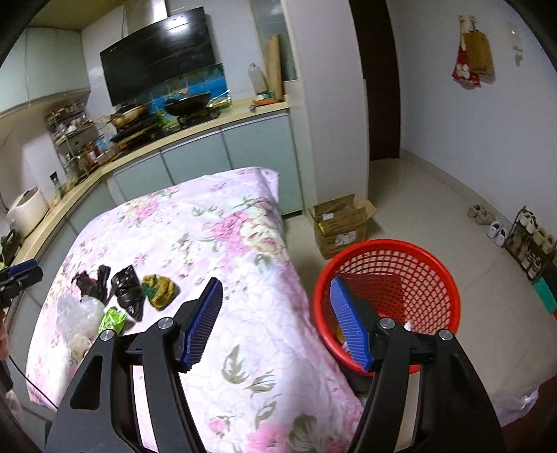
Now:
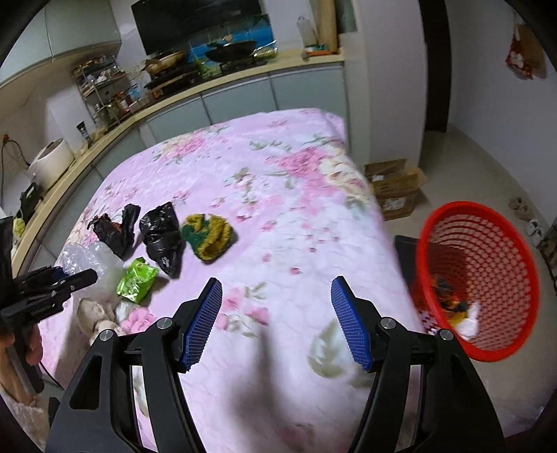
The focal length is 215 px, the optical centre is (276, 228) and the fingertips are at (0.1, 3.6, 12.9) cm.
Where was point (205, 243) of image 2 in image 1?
[156, 296]
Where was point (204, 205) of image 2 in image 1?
[157, 265]
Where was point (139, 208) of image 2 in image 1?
[109, 269]
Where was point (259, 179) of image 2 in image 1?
[195, 244]
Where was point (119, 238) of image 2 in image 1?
[96, 291]
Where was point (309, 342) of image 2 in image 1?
[222, 360]
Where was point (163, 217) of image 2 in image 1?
[127, 277]
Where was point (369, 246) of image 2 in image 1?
[267, 293]
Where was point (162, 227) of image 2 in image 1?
[127, 284]
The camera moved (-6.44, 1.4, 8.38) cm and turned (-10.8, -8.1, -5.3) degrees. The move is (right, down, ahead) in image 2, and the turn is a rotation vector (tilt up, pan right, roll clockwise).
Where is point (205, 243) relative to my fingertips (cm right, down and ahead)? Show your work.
Match in image 1: (156, 296)
Lens distortion: too large to triangulate
Depth ~ 20.4 cm
Right of the camera ~ -7.0 cm
Down from the camera ~ 1.4 cm
From the fingertips = (right, down, depth) - fingertips = (-7.0, 1.4, 20.4) - (0.1, 3.6, 12.9) = (-7.1, -2.2, 7.5) cm
If I closed now, would that point be between the fingertips? no
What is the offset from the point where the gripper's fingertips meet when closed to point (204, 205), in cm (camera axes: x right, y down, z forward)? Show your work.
Match in image 1: (157, 265)
Lens distortion: too large to triangulate
Depth ~ 28.3 cm
Right of the camera ~ -9.9 cm
Down from the camera ~ -3.2 cm
From the fingertips = (right, down, depth) - fingertips = (-9.9, -3.2, 28.3) - (0.1, 3.6, 12.9) = (-10.0, -6.8, 15.4) cm
If I closed now, would that point be between the fingertips? no
